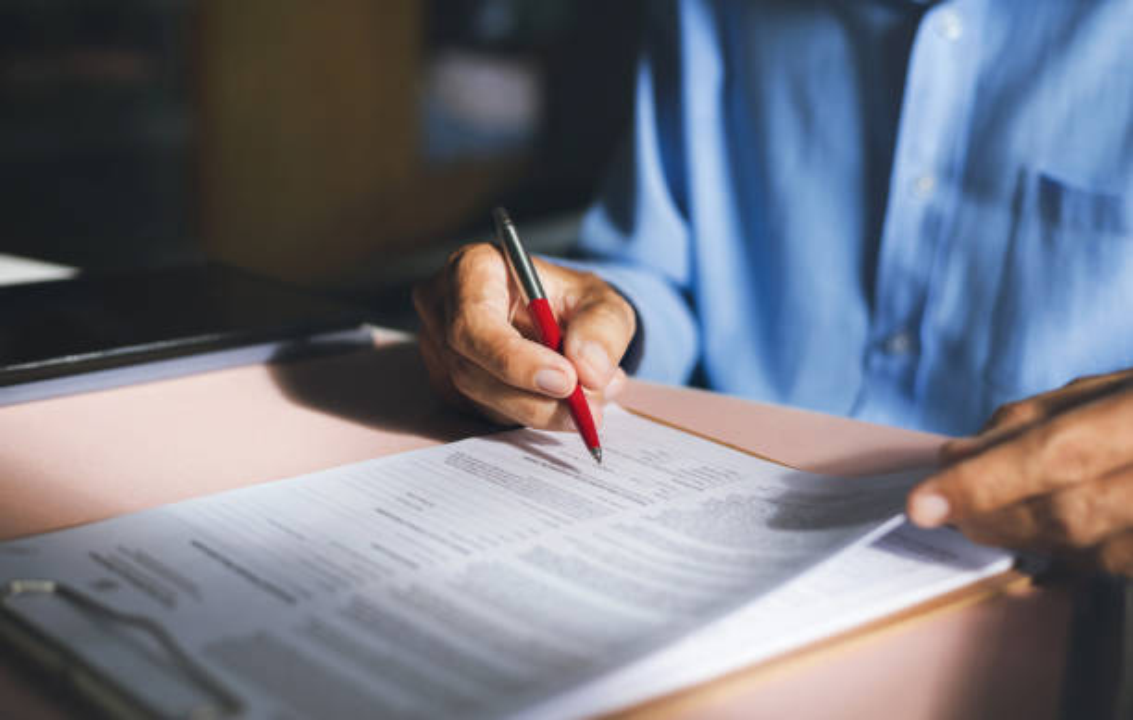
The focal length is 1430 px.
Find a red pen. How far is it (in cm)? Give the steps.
Pixel: (545, 322)
Edge pixels: (497, 208), (600, 461)
Apparent size = sqrt((600 - 497)^2 + (461 - 208)^2) = 273 px
True size ≈ 12.5 cm
Depth = focal length * true size / apparent size = 1430 * 12.5 / 273 = 65.5 cm
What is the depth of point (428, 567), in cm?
50.2
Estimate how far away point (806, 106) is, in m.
0.896
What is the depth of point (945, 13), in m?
0.785
